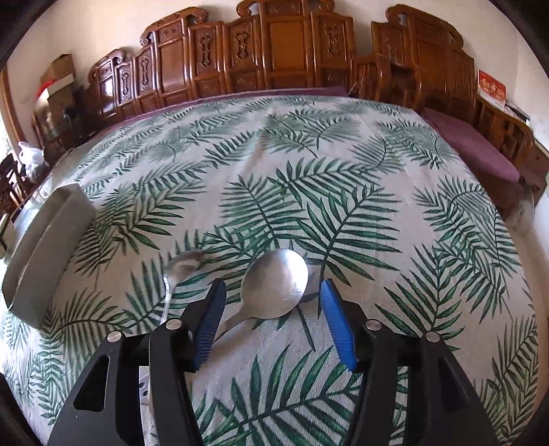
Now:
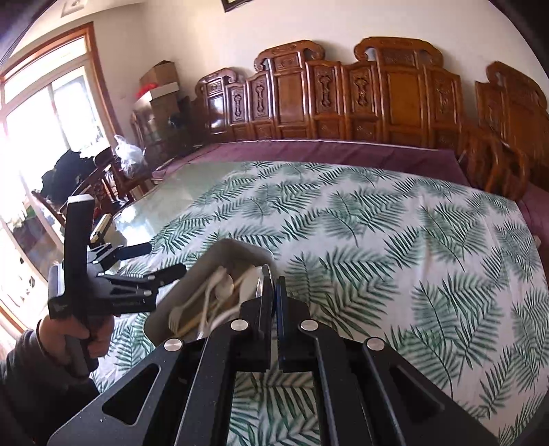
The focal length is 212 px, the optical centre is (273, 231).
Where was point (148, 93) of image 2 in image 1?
[46, 91]
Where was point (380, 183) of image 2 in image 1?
[227, 108]
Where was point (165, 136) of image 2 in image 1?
[61, 130]
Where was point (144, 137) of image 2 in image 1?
[43, 137]
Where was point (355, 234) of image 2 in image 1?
[177, 152]
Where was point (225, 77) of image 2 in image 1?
[115, 58]
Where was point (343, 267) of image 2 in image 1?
[151, 183]
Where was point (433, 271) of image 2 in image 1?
[264, 163]
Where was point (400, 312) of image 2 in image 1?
[203, 212]
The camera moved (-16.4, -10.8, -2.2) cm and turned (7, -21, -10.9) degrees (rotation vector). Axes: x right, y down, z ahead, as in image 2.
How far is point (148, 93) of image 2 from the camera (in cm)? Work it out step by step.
Match in image 1: (46, 91)
Lens distortion: too large to triangulate
Depth: about 133.3 cm
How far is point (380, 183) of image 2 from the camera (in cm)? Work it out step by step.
Match in image 1: (227, 108)
Lens distortion: too large to triangulate
Depth: about 47.8 cm
